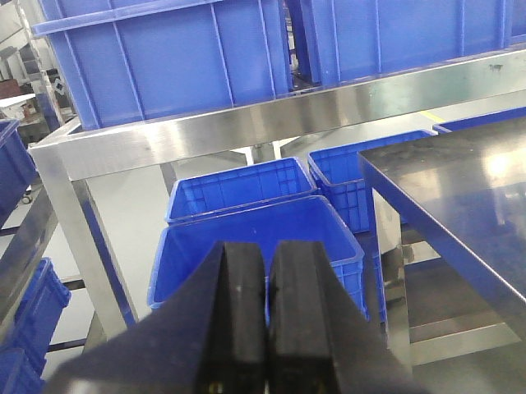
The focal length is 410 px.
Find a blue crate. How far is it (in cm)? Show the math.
Location: (140, 59)
Endpoints: (60, 64), (288, 64)
Apparent size = 288 - 60 = 228 px
Physical size ~ 32.4 cm
Depth = focal length * physical size / apparent size = 410 * 32.4 / 228 = 58.3 cm
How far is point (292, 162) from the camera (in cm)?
135.2
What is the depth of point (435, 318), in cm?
83.5
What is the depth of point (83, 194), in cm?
58.8
